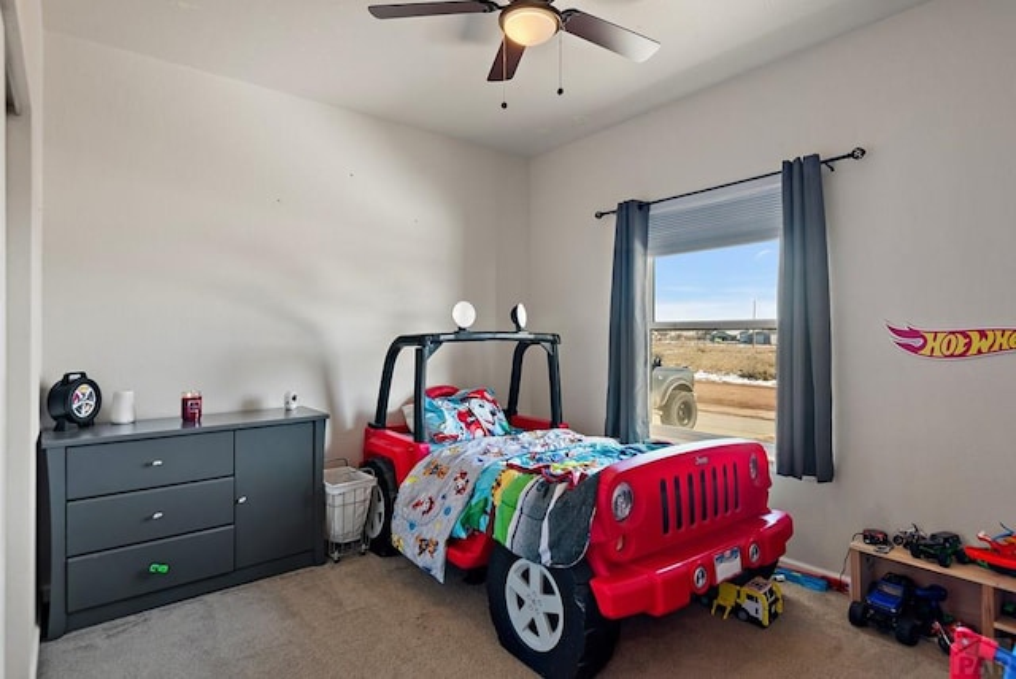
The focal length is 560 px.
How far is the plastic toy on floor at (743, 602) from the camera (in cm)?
242.2
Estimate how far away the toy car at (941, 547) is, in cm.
227.7
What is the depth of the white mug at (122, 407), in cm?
271.1
